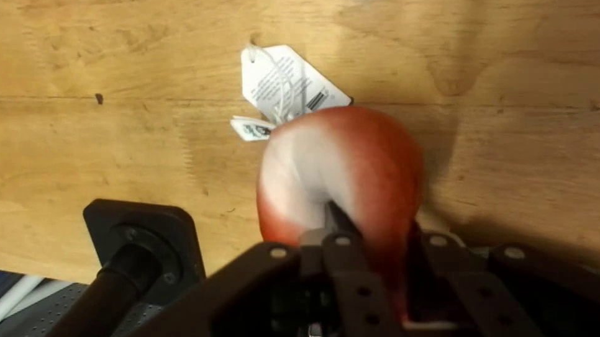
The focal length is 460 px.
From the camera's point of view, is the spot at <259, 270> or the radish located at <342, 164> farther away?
radish located at <342, 164>
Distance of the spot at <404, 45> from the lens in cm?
19
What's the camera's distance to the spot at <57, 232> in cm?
32
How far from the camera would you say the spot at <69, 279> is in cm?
34
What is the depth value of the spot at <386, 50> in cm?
19
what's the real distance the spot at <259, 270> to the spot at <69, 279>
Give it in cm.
29
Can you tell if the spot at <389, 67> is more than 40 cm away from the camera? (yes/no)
No
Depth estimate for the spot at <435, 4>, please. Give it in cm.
18
